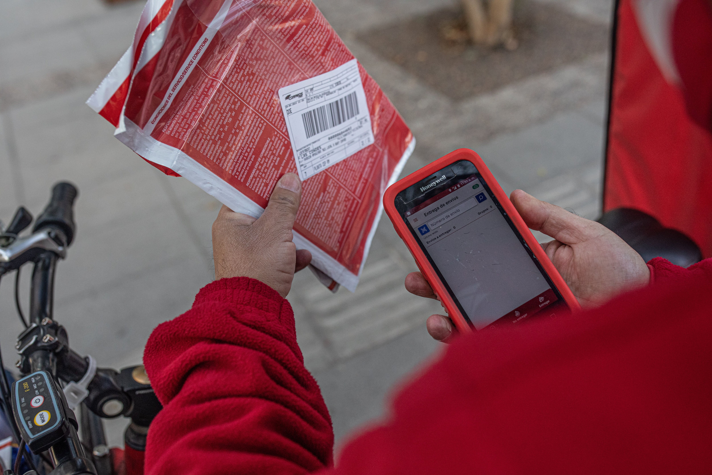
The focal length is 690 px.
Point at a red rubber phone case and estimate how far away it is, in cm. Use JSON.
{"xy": [504, 204], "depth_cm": 57.4}
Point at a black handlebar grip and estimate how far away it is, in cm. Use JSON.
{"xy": [60, 211], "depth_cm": 66.7}
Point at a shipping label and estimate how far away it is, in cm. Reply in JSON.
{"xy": [326, 119], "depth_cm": 59.4}
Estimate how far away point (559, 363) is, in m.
0.312
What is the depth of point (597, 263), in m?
0.609
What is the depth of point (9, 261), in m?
0.610
